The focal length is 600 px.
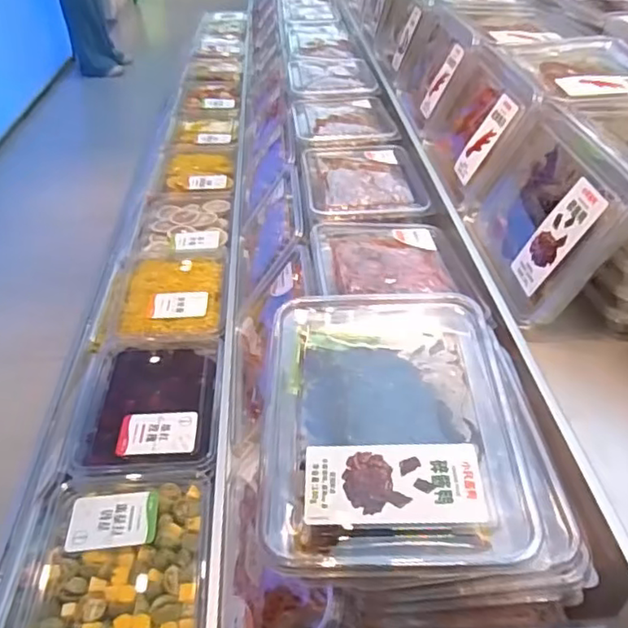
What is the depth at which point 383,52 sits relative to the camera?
3.840 feet

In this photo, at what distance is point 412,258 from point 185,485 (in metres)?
0.33

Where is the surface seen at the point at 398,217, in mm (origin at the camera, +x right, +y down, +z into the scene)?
(104, -119, 741)

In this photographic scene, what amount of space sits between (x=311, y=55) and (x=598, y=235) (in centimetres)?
88.5

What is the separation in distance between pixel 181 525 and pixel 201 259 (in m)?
0.47

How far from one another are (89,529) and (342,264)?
1.139 ft

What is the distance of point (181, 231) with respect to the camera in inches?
39.84

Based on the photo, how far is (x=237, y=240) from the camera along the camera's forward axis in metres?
0.93

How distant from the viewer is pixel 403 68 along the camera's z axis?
102.1 centimetres

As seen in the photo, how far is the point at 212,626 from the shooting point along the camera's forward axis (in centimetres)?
46.8

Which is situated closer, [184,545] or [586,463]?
[586,463]

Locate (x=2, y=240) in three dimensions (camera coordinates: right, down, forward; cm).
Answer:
(-110.6, -26.2, 212.9)

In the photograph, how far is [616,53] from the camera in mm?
740

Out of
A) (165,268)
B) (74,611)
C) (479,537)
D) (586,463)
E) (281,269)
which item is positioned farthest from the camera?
(165,268)

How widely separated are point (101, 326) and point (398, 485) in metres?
0.57

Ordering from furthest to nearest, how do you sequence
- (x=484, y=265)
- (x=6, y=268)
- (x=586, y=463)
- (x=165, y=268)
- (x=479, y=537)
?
(x=6, y=268) → (x=165, y=268) → (x=484, y=265) → (x=586, y=463) → (x=479, y=537)

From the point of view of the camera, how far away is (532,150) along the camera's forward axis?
602 mm

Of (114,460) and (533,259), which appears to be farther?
(114,460)

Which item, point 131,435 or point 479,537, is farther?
point 131,435

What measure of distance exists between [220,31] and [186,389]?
5.555 ft

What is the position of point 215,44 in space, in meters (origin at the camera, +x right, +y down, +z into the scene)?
(-0.311, -0.848, 1.883)

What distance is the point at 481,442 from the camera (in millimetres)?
370

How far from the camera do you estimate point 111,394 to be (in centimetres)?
69.2
